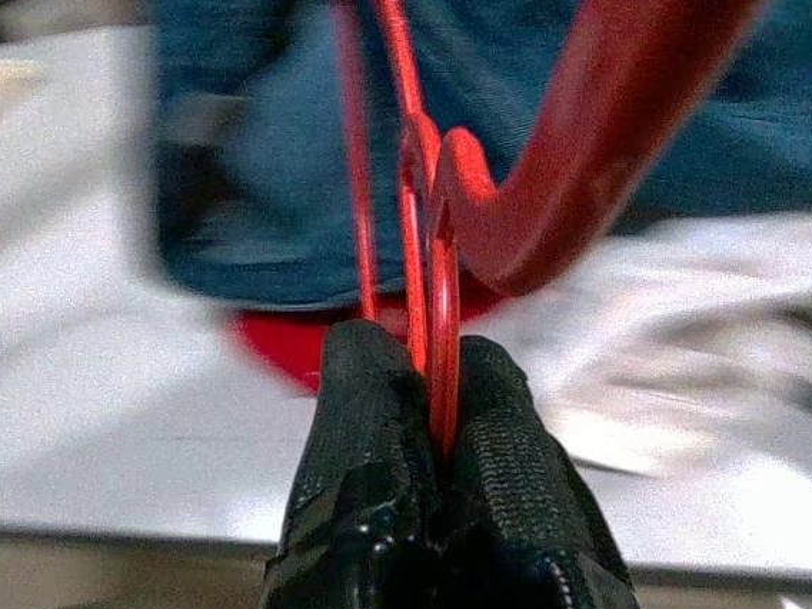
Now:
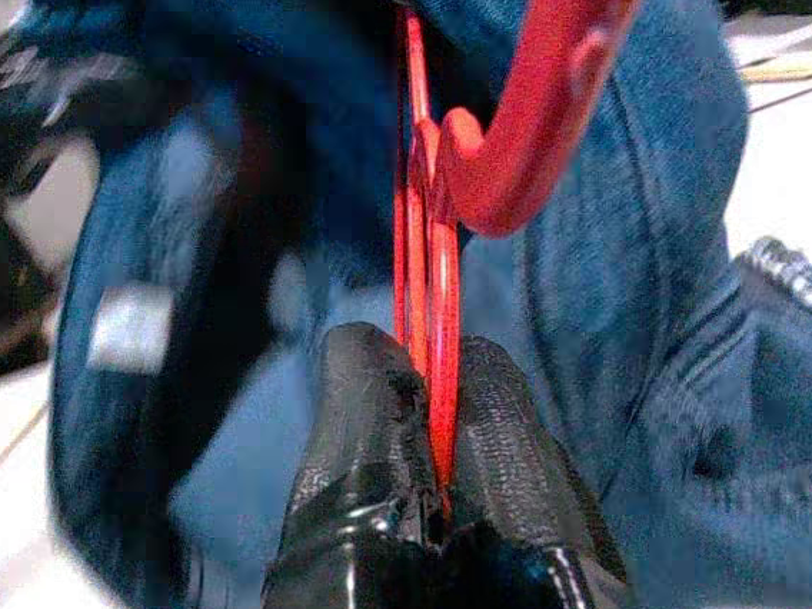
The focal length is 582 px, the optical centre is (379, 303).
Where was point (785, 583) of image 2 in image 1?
[762, 186]
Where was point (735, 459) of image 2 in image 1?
[762, 82]
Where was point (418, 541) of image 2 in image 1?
on the gripper
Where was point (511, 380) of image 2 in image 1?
on the gripper
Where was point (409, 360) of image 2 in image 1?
on the gripper
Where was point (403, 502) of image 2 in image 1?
on the gripper
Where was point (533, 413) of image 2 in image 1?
on the gripper
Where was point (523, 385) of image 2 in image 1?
on the gripper
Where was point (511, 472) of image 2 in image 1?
on the gripper
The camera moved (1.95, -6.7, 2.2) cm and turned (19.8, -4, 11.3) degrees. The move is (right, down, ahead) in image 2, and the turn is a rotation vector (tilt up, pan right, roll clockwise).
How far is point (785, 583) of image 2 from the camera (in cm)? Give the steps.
Same point in image 1: (762, 186)
Lens distortion: small
Corrected for the turn = (762, 186) rotated by (-19.8, 4, -11.3) degrees = (798, 309)
Shift in y = 309 - 583 = -274 px
Pixels from centre = 309 - 303 = 6 px
Depth = (focal length * move down - pixels from centre * move ahead) / shift = (582 * (-6.7) - 6 * 2.2) / (-274) = (-3899.4 - 13.2) / (-274) = -3912.6 / (-274) = 14.3 cm
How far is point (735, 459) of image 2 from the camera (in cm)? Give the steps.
Same point in image 1: (762, 82)
Lens distortion: small
Corrected for the turn = (762, 82) rotated by (-19.8, 4, -11.3) degrees = (756, 217)
Shift in y = 217 - 459 = -242 px
Pixels from centre = 217 - 303 = -86 px
Depth = (focal length * move down - pixels from centre * move ahead) / shift = (582 * (-6.7) - (-86) * 2.2) / (-242) = (-3899.4 - (-189.2)) / (-242) = -3710.2 / (-242) = 15.3 cm
